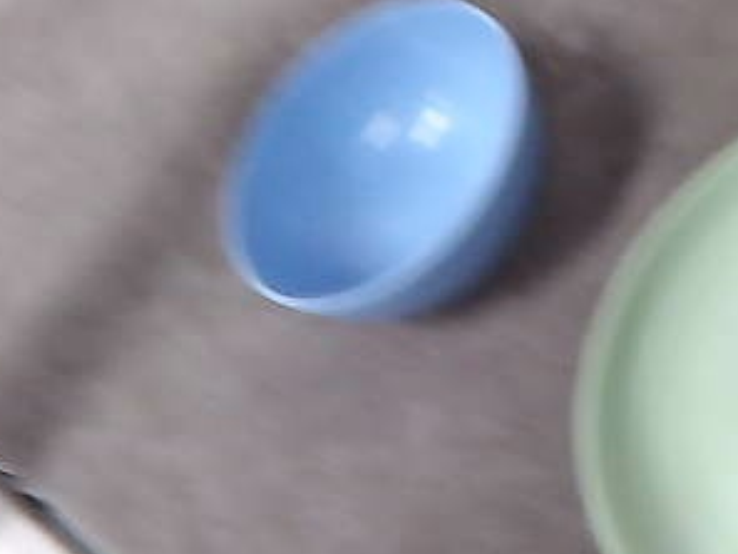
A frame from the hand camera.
### Which one is closer to the lens, the surface at 610,406 or the surface at 416,304, in this image?
The nearer one is the surface at 610,406.

### Looking at this photo, what's the depth of the surface at 617,36?
The camera is 45.0 centimeters from the surface at 617,36.

### What's the camera depth reading for the surface at 403,50?
Roughly 46.6 centimeters.

